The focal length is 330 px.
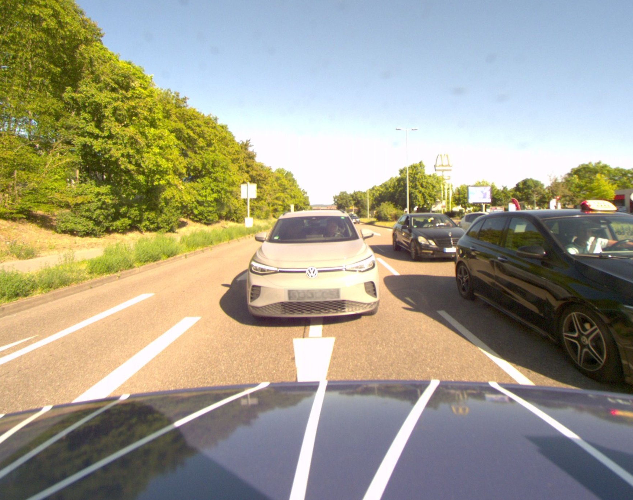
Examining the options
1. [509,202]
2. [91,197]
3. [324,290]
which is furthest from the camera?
[509,202]

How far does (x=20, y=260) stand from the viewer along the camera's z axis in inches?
424

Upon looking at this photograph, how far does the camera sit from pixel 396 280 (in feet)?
26.6

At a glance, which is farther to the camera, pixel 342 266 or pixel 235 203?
pixel 235 203

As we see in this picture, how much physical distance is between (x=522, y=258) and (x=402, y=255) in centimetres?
806

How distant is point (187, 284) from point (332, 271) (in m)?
5.54

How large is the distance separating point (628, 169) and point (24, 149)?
281 ft

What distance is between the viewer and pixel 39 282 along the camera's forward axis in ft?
22.3

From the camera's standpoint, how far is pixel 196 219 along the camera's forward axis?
29.1m

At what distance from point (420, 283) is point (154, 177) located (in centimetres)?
1497

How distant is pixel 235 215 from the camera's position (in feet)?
129

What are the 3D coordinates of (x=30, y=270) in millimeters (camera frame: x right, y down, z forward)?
(-7955, 544, 9537)

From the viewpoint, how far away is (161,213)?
67.5ft

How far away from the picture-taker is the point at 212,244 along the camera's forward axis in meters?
16.1

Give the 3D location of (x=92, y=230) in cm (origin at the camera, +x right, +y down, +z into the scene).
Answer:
(-992, -91, 1490)

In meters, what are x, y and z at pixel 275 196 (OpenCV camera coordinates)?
(-7.96, -10.69, 64.62)

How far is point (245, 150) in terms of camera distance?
43.6 metres

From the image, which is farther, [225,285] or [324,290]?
[225,285]

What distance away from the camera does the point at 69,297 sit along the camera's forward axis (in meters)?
7.24

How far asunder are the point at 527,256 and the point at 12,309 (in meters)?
8.45

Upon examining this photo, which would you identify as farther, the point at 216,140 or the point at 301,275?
the point at 216,140

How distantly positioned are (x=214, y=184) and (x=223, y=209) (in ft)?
17.6

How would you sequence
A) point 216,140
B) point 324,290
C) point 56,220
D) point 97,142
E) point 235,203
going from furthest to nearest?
point 235,203
point 216,140
point 56,220
point 97,142
point 324,290
